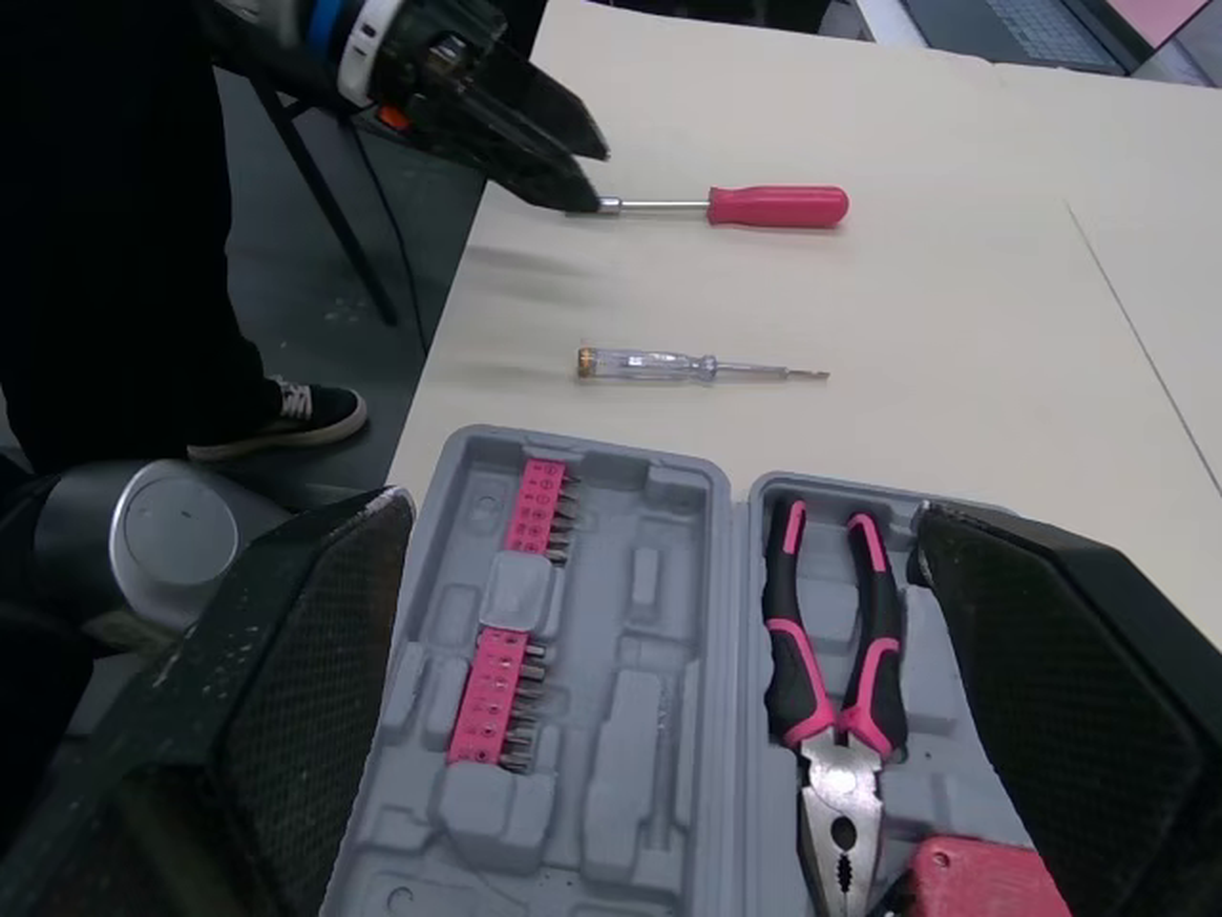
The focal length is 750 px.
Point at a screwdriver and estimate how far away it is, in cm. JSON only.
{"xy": [596, 362], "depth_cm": 36.6}
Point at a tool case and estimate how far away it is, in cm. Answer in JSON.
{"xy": [652, 801], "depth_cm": 23.2}
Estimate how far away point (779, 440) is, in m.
0.344
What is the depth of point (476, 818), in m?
0.223
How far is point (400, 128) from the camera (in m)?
0.314
